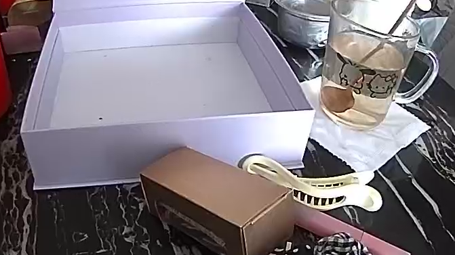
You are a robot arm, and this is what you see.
more remote of the brown carton at (x=234, y=212) and the lilac box at (x=154, y=59) = lilac box
length of the brown carton at (x=234, y=212) (centimetres) = 10.6
object width the brown carton at (x=234, y=212) (centimetres) = 5.2
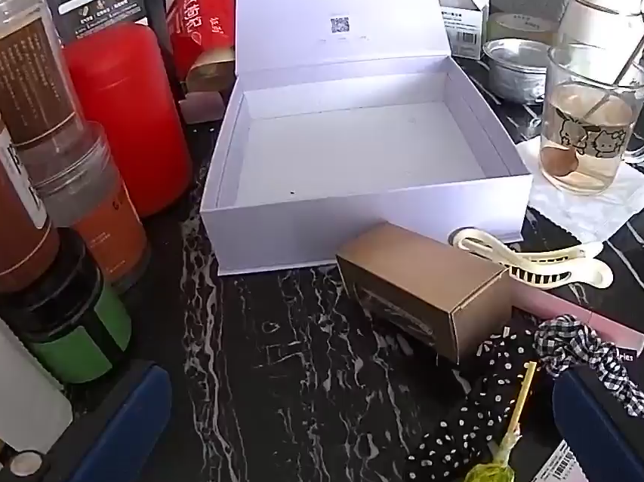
more remote of the lilac box at (x=357, y=122) and the brown carton at (x=449, y=296) = lilac box
